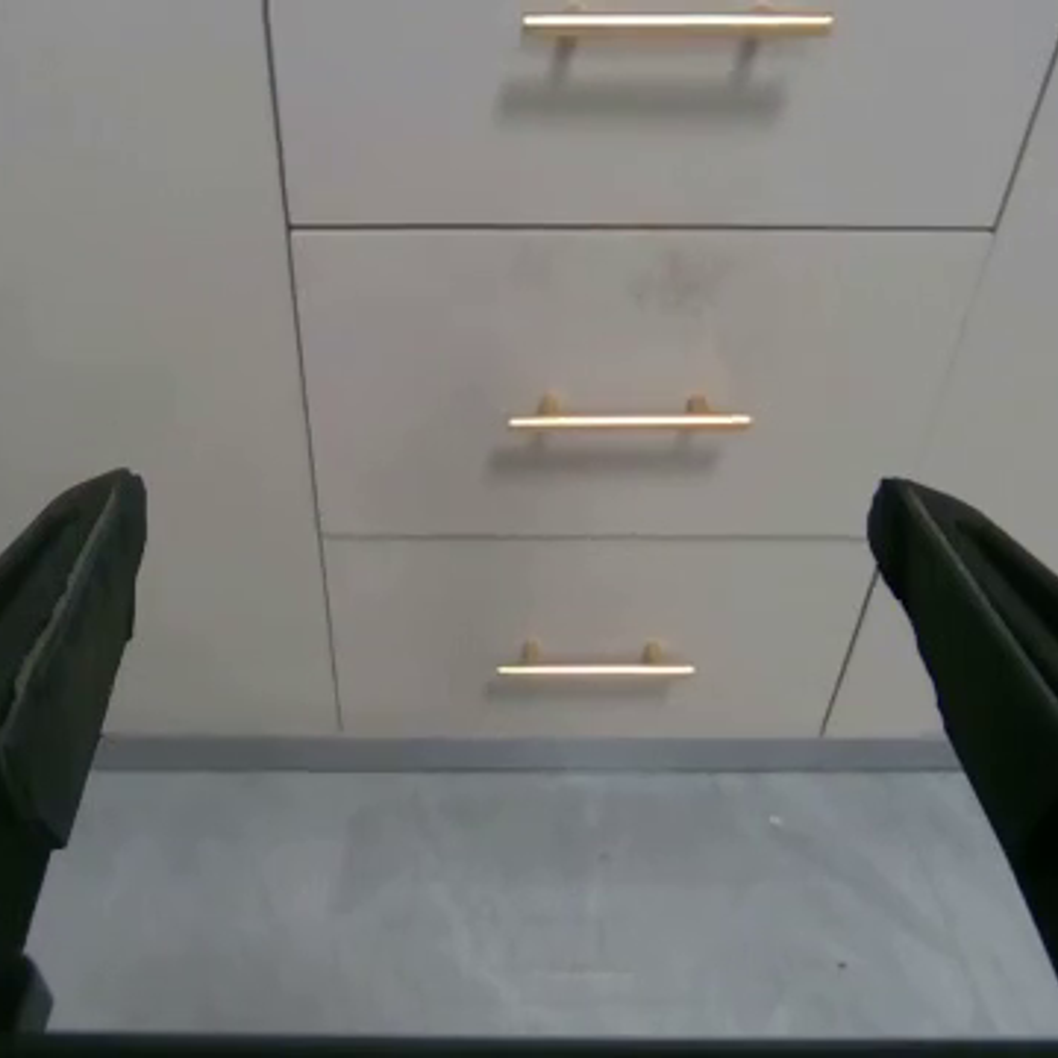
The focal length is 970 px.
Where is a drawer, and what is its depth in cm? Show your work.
Location: (459, 121)
Opposite edges: (280, 113), (1030, 113)
Span in pixels = 1030 - 280 = 750 px
True span: about 40.6 cm
Depth = focal length * true span / span in pixels = 970 * 40.6 / 750 = 52.5 cm
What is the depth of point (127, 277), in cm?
58.0
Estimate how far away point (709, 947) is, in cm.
74.1
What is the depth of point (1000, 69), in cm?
50.6
